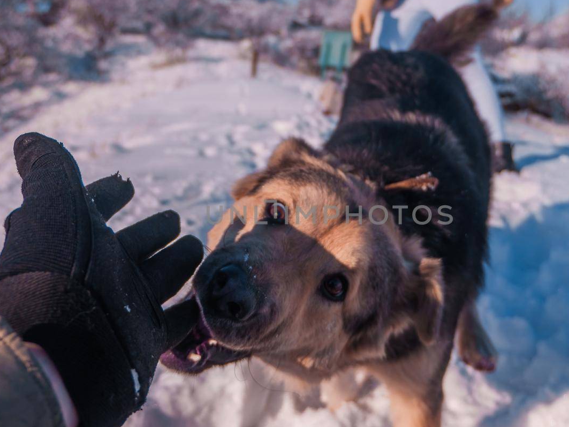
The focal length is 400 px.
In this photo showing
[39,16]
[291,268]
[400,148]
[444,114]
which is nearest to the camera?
[291,268]

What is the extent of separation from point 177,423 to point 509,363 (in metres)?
1.80

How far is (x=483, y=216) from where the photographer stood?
2.19m

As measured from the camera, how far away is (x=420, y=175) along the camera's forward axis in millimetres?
1927

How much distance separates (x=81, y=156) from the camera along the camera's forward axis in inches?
169

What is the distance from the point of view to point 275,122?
541 cm

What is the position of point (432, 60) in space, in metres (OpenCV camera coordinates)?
(1.11, -1.14, 2.90)

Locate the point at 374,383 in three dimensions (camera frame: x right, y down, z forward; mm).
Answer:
(501, 940, 2173)

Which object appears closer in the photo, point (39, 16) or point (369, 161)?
point (369, 161)

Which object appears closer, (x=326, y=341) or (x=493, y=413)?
(x=326, y=341)

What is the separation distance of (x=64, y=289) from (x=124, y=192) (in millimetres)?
647

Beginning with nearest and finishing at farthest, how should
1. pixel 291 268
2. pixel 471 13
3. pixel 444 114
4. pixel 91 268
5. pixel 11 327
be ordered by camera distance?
pixel 11 327
pixel 91 268
pixel 291 268
pixel 444 114
pixel 471 13

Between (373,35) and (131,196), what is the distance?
136 inches

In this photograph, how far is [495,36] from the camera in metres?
15.0

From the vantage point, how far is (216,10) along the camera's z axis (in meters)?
23.2

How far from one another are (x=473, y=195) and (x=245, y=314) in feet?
4.71

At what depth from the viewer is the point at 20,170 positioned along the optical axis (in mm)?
1411

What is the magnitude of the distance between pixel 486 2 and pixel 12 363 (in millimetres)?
4079

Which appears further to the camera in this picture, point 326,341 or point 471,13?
point 471,13

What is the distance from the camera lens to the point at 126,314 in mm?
1107

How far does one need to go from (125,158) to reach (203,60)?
467 inches

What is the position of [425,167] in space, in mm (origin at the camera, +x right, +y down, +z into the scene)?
(741, -237, 2024)

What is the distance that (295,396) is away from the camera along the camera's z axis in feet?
6.73
